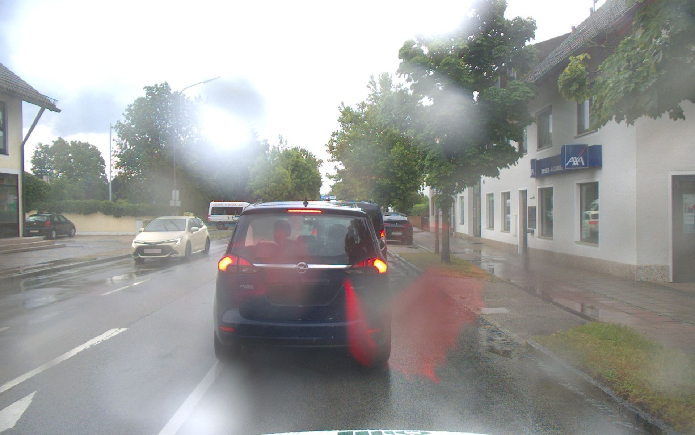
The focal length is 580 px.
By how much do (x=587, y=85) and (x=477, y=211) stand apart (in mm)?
27387

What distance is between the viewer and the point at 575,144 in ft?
49.8

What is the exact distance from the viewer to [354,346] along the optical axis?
5261 millimetres

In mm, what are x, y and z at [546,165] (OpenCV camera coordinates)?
(6302, -1518, 19021)

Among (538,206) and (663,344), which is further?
(538,206)

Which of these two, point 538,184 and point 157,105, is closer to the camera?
point 538,184

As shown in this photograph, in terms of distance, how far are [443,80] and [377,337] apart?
481 inches

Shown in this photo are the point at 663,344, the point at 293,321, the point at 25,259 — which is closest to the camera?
the point at 293,321

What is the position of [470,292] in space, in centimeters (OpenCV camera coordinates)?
(235, 150, 1174)

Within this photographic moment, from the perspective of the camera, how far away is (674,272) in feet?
43.2

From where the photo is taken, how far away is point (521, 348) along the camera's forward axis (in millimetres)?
6789

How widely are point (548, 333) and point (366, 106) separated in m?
39.7

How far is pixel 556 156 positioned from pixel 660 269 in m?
5.96

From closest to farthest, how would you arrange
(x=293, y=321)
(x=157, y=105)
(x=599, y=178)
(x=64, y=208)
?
(x=293, y=321), (x=599, y=178), (x=64, y=208), (x=157, y=105)

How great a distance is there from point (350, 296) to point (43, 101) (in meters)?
25.8

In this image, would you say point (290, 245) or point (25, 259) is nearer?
point (290, 245)

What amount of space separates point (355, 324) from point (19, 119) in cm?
2582

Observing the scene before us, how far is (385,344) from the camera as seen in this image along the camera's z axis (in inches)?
211

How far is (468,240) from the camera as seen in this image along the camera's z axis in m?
33.5

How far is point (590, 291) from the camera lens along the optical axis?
11.6 m

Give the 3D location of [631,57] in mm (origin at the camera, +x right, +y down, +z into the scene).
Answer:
(2512, -1345, 5268)

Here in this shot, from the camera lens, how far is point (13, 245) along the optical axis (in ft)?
76.4

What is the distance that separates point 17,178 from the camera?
1020 inches
